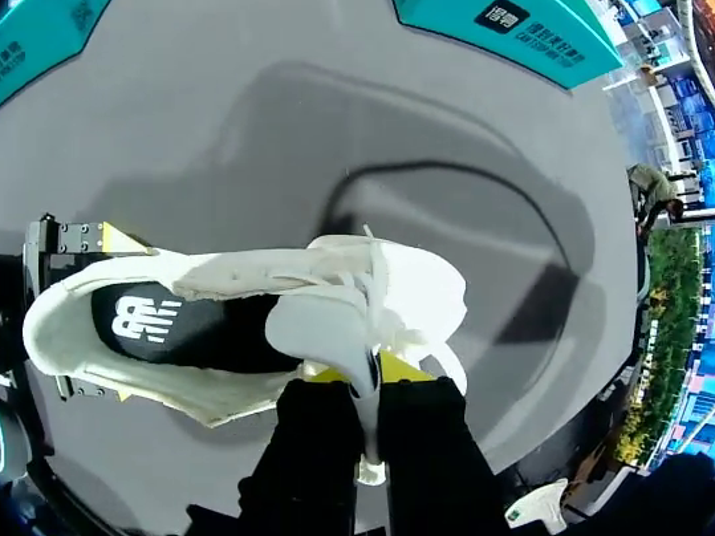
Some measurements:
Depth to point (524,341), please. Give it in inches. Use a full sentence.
Seen from the camera, point (524,341) lies at a depth of 11.4 inches.
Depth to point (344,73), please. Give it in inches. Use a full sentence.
Seen from the camera, point (344,73) lies at a depth of 8.6 inches.
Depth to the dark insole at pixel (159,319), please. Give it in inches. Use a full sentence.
Seen from the camera, the dark insole at pixel (159,319) lies at a depth of 5.9 inches.
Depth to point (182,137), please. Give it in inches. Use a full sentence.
Seen from the camera, point (182,137) lies at a depth of 7.2 inches.
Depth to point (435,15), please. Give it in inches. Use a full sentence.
Seen from the camera, point (435,15) lies at a depth of 8.4 inches.
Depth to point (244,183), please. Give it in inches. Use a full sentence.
Seen from the camera, point (244,183) lies at a depth of 7.9 inches.
